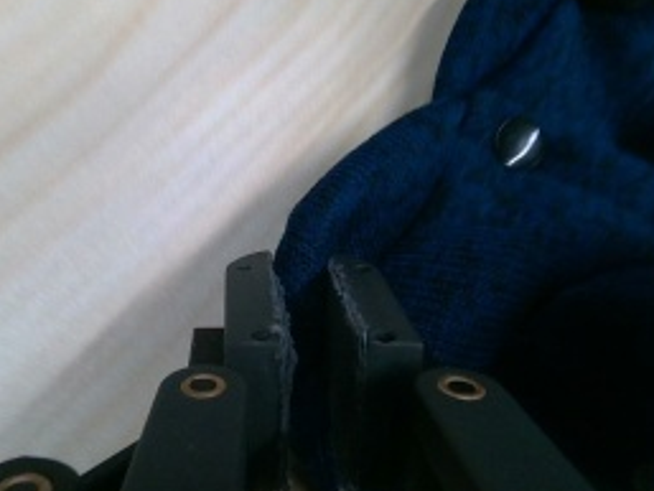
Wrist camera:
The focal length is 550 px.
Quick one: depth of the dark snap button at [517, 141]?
14.1 centimeters
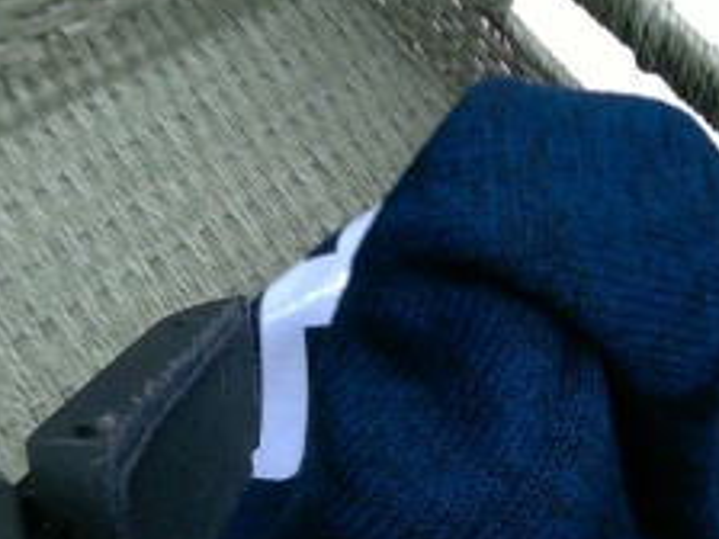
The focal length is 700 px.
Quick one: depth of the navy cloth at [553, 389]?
9.3 centimeters
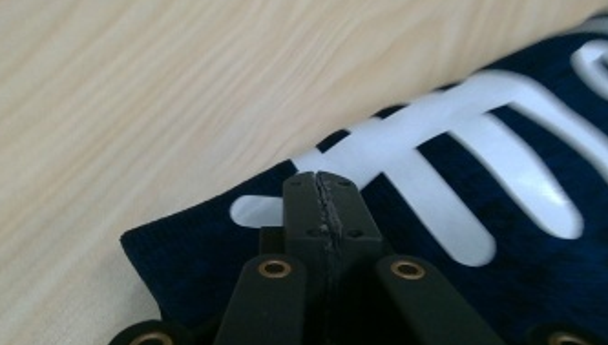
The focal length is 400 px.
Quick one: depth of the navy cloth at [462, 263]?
11.8 centimeters
